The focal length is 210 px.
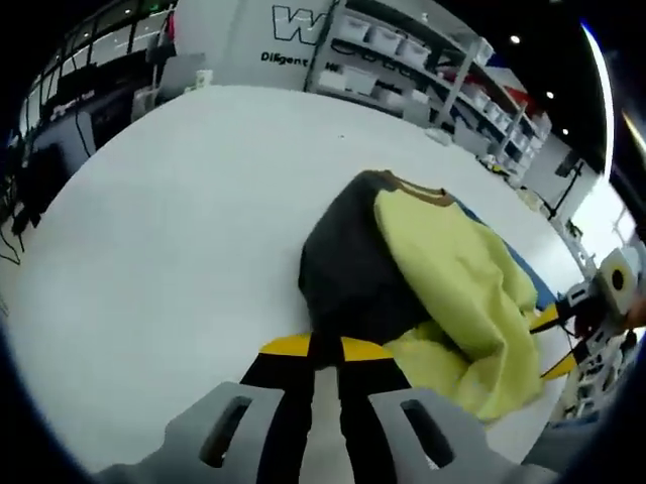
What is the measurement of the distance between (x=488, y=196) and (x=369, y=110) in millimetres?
638

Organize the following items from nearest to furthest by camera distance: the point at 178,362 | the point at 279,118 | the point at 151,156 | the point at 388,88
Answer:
1. the point at 178,362
2. the point at 151,156
3. the point at 279,118
4. the point at 388,88

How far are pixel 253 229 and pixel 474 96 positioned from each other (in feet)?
10.515

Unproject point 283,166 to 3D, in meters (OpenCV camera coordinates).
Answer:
(-0.055, -0.093, 0.251)

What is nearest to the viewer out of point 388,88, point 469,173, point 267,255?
point 267,255

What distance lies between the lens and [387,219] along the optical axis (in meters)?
0.189

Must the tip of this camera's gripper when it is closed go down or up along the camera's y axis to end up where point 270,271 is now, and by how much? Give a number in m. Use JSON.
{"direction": "up", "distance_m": 0.029}

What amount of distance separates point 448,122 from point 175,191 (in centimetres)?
322.7

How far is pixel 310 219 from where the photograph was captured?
197mm

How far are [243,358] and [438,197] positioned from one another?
33.0cm

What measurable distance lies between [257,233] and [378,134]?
0.475 m

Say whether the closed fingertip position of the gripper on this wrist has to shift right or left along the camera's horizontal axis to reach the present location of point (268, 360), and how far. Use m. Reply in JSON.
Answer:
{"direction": "left", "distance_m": 0.022}

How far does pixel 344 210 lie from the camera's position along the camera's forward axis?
7.93 inches

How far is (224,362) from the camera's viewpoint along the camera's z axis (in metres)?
0.097

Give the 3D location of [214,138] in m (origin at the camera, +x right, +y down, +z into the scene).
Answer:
(-0.172, -0.157, 0.268)

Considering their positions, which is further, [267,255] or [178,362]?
[267,255]

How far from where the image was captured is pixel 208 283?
0.415ft

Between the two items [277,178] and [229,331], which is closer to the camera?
[229,331]

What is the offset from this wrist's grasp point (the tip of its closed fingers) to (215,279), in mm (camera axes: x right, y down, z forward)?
(-73, -24, 6)

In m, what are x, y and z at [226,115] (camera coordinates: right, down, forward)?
(-0.209, -0.263, 0.355)

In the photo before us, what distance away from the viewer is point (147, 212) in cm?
14.7

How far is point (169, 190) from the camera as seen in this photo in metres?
0.173

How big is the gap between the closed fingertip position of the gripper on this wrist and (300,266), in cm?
4.8

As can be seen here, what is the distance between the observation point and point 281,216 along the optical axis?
0.624ft

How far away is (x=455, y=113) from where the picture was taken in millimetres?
2462

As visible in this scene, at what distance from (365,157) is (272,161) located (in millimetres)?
171

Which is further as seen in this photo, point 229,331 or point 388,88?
point 388,88
